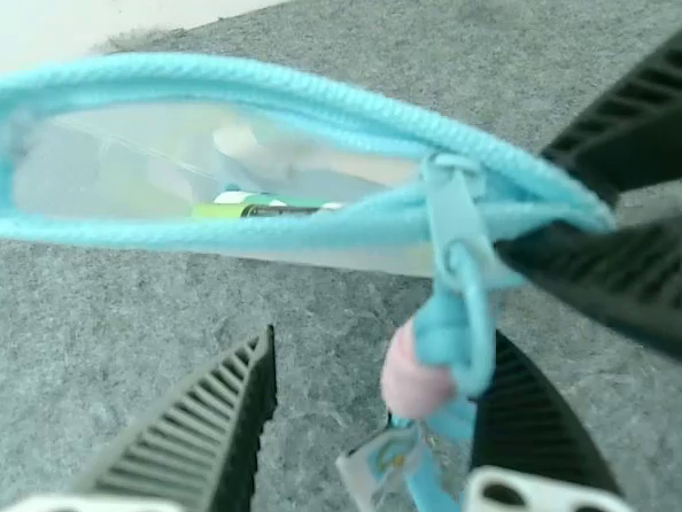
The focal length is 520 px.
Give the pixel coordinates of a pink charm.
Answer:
[417,369]

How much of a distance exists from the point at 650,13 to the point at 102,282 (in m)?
0.319

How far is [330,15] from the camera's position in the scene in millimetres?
282

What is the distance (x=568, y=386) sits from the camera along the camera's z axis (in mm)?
216

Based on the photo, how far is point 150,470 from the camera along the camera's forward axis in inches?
3.09

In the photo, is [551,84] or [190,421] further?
[551,84]

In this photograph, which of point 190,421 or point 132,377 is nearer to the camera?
point 190,421

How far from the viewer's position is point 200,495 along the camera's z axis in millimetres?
75

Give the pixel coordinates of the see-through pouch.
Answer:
(113, 162)

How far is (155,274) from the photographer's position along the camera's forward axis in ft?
0.756

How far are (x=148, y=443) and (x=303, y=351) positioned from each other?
13.3 cm

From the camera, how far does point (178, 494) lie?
75 mm

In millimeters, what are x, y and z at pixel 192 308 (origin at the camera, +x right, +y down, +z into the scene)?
(-63, 22, 220)

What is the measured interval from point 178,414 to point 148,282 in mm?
146

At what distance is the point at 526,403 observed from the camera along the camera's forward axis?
0.323ft

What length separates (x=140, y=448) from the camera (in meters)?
0.083

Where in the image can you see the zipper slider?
(451, 202)

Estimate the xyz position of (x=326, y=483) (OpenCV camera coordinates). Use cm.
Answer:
(-0.5, 8.6, 19.9)

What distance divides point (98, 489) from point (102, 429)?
144 millimetres

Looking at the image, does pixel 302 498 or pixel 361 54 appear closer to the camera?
pixel 302 498
